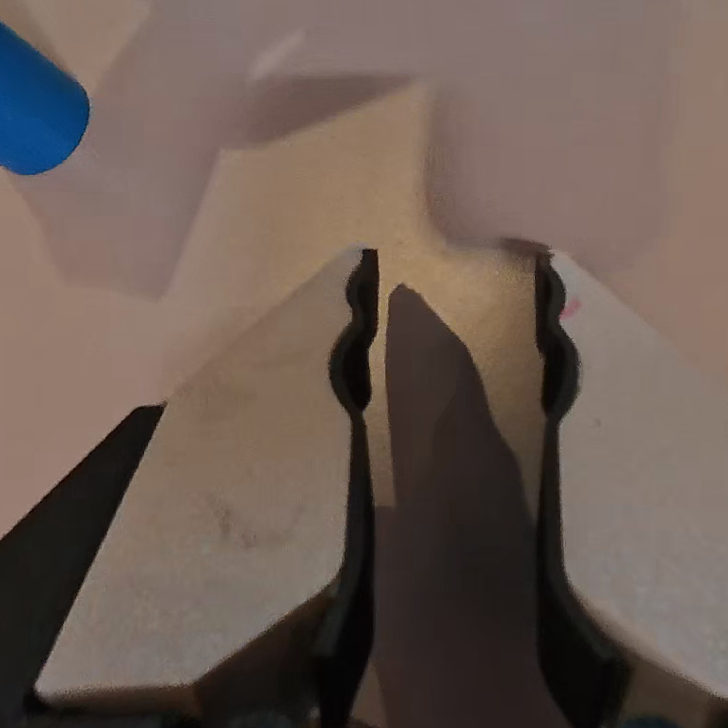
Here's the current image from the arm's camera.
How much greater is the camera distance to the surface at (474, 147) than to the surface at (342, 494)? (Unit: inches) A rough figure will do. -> 3
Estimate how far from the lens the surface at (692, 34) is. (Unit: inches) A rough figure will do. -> 6
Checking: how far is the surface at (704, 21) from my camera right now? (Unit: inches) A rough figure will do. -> 6
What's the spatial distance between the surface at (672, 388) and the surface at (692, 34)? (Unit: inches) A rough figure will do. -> 4
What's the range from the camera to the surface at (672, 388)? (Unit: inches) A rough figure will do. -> 4
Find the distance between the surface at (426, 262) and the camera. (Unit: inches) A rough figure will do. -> 6
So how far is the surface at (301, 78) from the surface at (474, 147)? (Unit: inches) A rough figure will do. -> 2
